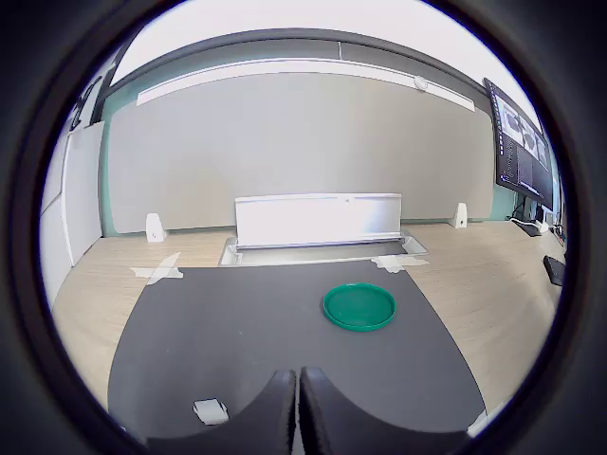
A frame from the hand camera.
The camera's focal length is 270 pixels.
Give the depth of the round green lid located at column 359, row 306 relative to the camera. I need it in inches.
About 11.8 inches from the camera.
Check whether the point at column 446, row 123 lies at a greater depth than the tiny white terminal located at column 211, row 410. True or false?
true
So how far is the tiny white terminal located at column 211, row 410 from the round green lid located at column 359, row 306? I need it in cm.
21.5 centimeters
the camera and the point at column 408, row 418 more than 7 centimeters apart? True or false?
true
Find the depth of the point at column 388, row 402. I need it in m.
Its depth is about 0.167 meters.
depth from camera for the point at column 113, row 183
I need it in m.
About 0.420 meters from the camera.
